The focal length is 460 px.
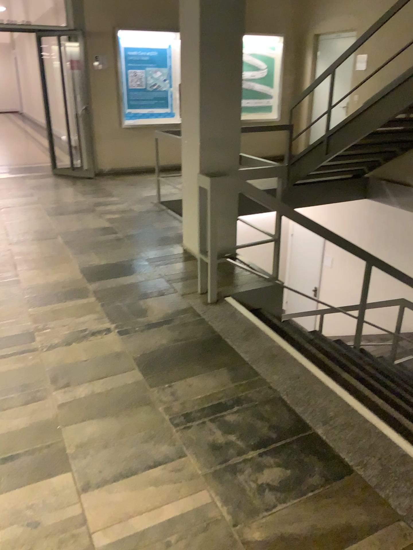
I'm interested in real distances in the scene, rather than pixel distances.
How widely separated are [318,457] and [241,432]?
1.16 ft

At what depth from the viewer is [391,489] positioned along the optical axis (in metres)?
1.78

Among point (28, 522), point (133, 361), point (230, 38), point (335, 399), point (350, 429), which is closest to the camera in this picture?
point (28, 522)

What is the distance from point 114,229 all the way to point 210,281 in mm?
1977

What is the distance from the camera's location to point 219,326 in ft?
9.75

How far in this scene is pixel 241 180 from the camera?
3.16 meters

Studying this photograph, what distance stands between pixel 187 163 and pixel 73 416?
89.7 inches

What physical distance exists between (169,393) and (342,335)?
241 centimetres

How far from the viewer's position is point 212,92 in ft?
11.5

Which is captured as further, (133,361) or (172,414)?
(133,361)

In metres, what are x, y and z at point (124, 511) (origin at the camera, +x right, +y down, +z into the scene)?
(-0.30, 0.89, 1.69)

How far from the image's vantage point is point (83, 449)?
197 cm

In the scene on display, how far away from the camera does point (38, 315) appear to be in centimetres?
310

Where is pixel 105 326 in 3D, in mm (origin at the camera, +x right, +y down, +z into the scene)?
(-651, 374, 2969)

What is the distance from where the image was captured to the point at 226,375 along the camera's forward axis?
2.47 meters

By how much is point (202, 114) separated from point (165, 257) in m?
1.28

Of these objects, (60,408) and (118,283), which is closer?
(60,408)

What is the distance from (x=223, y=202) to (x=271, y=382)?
1.23 m

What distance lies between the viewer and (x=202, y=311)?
3.17 metres

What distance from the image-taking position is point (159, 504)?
171 centimetres

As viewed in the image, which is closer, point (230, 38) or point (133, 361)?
point (133, 361)

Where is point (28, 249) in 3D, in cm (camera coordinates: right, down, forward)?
(-166, -19, 428)

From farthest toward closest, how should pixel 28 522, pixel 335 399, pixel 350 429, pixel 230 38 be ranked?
pixel 230 38 → pixel 335 399 → pixel 350 429 → pixel 28 522
